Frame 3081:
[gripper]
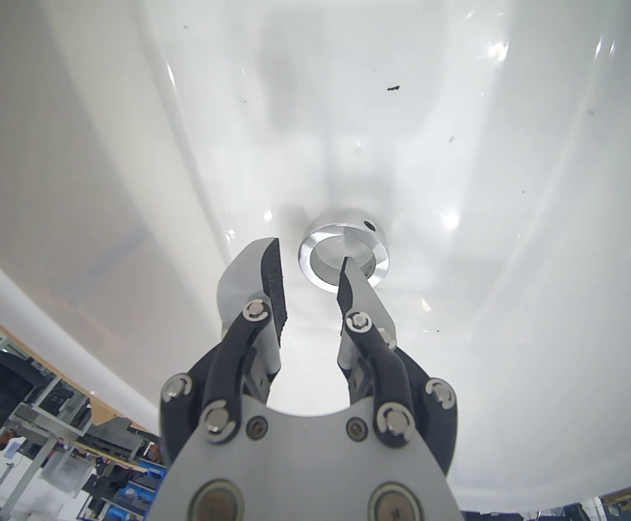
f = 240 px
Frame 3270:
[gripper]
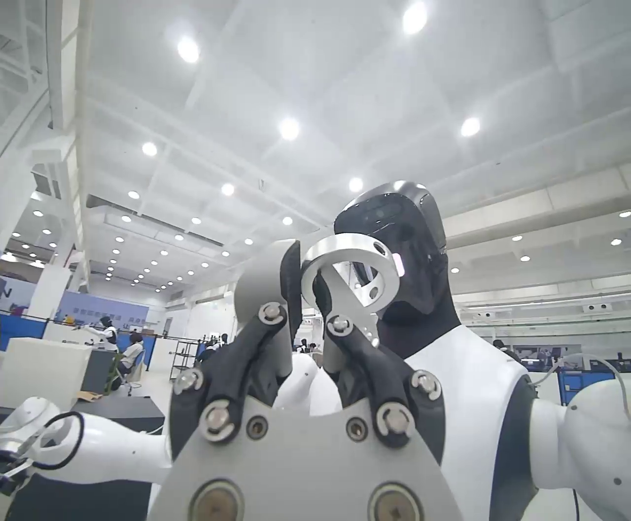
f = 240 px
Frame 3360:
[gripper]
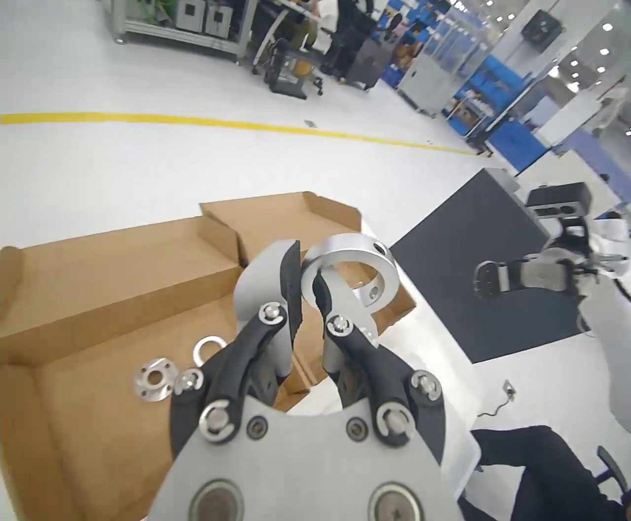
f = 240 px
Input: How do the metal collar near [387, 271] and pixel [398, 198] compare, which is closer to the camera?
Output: The metal collar near [387, 271]
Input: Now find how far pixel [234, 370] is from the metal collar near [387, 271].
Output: 88 millimetres
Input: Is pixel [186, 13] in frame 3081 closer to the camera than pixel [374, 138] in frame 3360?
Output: Yes
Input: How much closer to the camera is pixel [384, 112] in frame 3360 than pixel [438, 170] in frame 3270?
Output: 768 millimetres
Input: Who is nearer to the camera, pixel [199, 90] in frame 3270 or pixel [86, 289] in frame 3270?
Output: Pixel [199, 90] in frame 3270
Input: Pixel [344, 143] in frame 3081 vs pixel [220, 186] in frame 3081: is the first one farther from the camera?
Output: No
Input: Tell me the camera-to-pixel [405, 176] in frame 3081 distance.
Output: 108 millimetres
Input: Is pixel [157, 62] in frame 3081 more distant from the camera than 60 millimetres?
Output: Yes
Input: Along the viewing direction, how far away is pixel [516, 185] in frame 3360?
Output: 1019 millimetres
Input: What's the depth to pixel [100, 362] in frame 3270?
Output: 2768 millimetres
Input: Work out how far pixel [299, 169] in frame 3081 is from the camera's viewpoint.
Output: 115 millimetres
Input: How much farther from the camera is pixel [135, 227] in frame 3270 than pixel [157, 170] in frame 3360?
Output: 5568 millimetres
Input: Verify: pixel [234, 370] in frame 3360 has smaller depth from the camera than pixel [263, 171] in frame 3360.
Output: Yes
